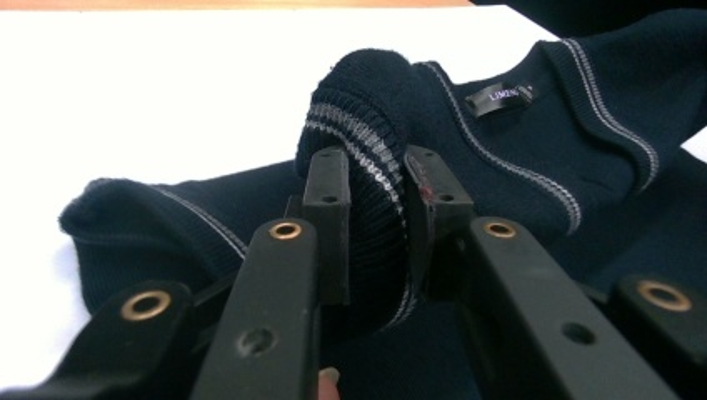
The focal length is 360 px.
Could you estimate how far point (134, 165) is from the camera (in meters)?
0.201

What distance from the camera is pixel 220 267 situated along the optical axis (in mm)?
136

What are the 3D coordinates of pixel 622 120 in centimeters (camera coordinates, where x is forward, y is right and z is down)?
(22.1, 16.6, -4.9)

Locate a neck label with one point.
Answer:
(499, 97)

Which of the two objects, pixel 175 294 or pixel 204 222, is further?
pixel 204 222

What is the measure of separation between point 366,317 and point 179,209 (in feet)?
0.284

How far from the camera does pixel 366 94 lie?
0.411 feet

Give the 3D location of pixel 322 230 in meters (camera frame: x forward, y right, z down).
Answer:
(0.086, -0.007, 0.007)

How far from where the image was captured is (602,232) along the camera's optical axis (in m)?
0.233

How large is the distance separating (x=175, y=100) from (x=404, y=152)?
0.196 meters

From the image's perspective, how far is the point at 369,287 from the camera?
0.365 feet

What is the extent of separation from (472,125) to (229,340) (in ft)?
0.585

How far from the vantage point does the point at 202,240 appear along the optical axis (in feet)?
0.456

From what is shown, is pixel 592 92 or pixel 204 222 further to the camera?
pixel 592 92

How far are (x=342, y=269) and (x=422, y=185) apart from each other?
3.0 centimetres

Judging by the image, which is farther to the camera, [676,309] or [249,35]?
[249,35]

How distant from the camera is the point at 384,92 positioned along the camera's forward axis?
13.4cm

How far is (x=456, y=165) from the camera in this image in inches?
7.17
